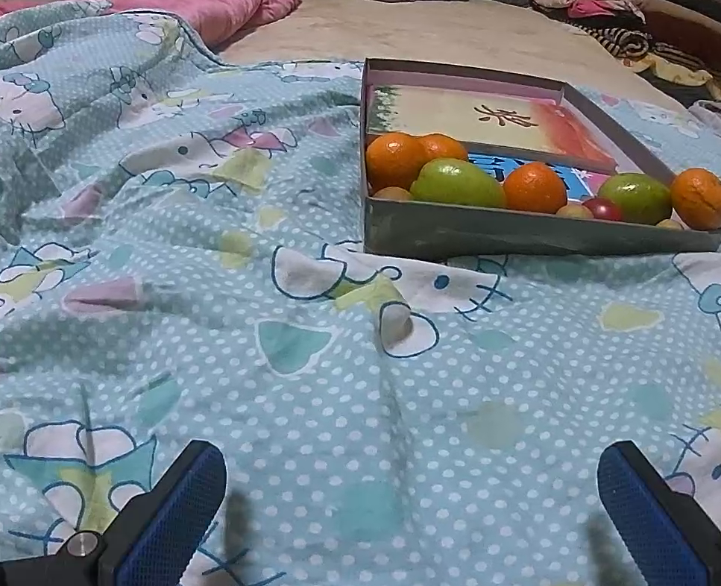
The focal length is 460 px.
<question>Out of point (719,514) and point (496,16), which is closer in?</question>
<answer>Point (719,514)</answer>
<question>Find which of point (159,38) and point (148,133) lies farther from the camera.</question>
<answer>Point (159,38)</answer>
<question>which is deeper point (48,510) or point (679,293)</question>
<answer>Point (679,293)</answer>
